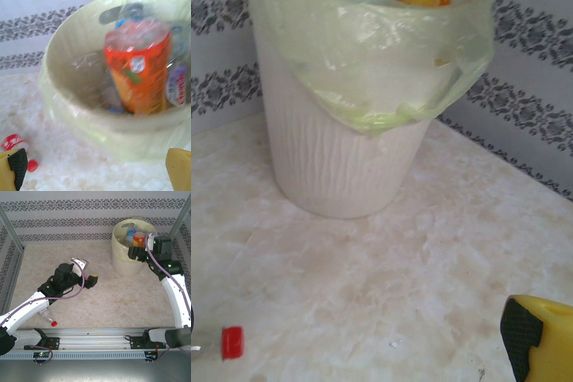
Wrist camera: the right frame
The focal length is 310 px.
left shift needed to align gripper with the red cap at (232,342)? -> Yes.
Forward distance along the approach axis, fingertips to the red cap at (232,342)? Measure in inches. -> 5.5
